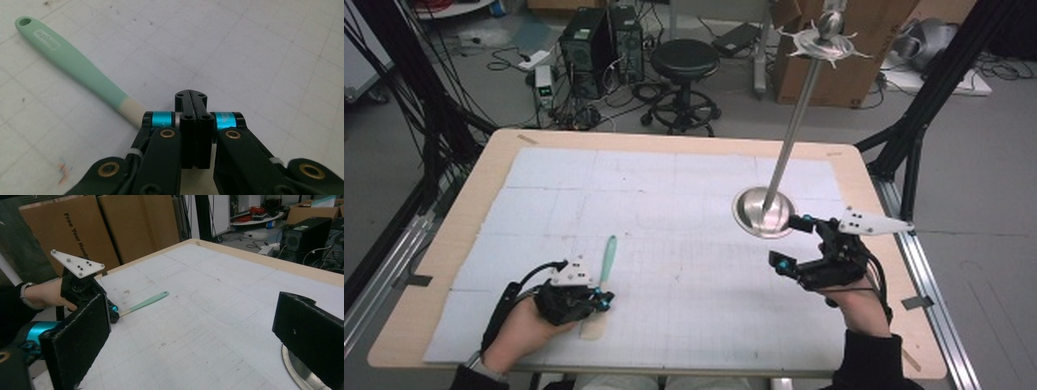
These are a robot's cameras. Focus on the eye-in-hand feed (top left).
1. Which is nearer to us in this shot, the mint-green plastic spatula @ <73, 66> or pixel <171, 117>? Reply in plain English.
Looking at the mint-green plastic spatula @ <73, 66> and pixel <171, 117>, the camera sits closer to pixel <171, 117>.
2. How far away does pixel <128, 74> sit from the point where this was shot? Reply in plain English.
Pixel <128, 74> appears at a camera distance of 124 mm.
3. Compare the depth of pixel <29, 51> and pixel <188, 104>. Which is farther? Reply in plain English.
Out of pixel <29, 51> and pixel <188, 104>, the one further from the camera is pixel <29, 51>.
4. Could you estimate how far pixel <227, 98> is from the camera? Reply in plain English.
Looking through the camera, pixel <227, 98> is about 122 mm away.
